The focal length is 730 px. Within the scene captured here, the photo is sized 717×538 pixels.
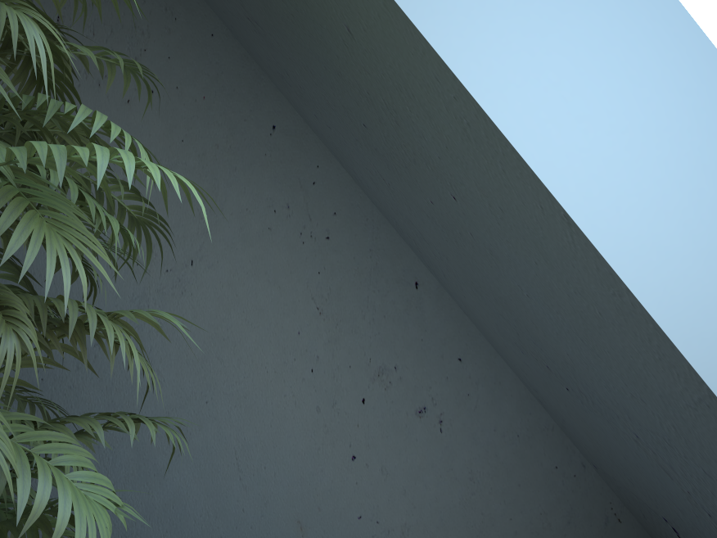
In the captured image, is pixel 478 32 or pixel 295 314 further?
pixel 295 314

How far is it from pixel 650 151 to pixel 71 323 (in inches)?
33.0

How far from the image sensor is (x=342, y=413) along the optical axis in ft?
6.92

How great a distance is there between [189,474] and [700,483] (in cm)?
131

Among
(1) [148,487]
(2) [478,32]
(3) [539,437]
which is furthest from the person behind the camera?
(3) [539,437]

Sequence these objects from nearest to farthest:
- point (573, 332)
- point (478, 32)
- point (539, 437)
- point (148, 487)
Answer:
point (478, 32), point (573, 332), point (148, 487), point (539, 437)

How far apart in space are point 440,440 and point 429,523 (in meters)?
0.24

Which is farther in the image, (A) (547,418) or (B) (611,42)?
(A) (547,418)

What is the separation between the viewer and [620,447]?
1752 mm

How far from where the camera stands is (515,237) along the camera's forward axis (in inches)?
50.8

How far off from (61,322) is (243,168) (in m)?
1.14

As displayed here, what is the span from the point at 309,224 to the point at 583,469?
1104 mm

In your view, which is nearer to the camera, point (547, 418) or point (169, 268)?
point (169, 268)

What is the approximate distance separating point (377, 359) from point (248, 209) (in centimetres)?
58

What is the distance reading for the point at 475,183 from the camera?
1.26 metres

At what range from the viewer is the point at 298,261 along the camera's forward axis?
2.10 metres

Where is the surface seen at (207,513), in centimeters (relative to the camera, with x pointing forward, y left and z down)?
(206, 43, 69)

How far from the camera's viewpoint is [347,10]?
118 centimetres

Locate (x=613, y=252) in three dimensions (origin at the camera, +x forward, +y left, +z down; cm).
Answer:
(104, -36, -2)

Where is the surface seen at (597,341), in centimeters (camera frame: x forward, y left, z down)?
(133, -43, 13)

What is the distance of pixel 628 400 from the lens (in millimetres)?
1425

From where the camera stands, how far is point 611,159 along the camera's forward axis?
104 cm

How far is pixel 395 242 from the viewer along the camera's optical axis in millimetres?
2137
